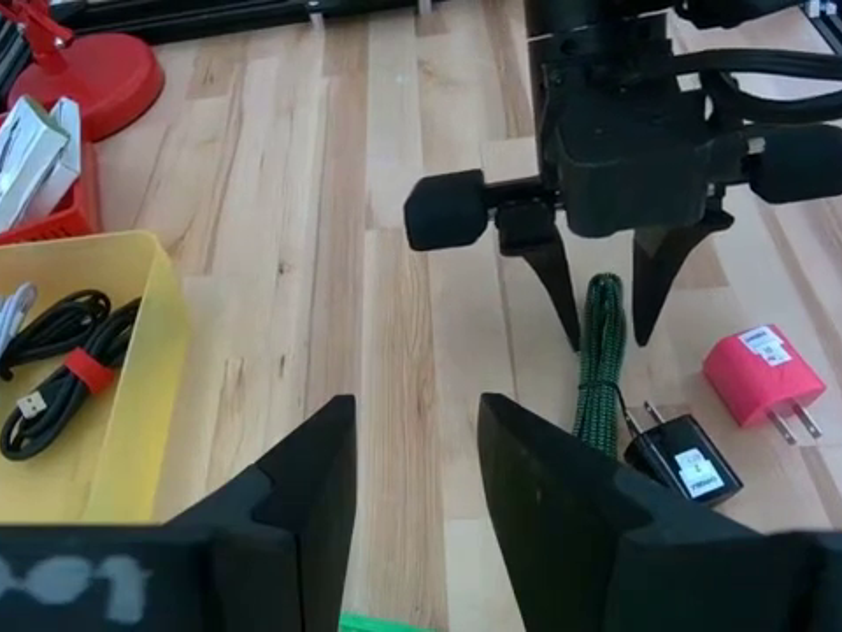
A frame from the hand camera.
If you read the photo like a line of Hebrew text, does the pink charger plug come before or after the middle?
A: before B: after

A

In the camera's view, which direction should the gripper travel to get farther from the pink charger plug, right or left?
A: right B: left

B

Which side edge of the image, left or right, would the black adapter reach first if pushed sideways along the shortest route out?
A: right B: left

A

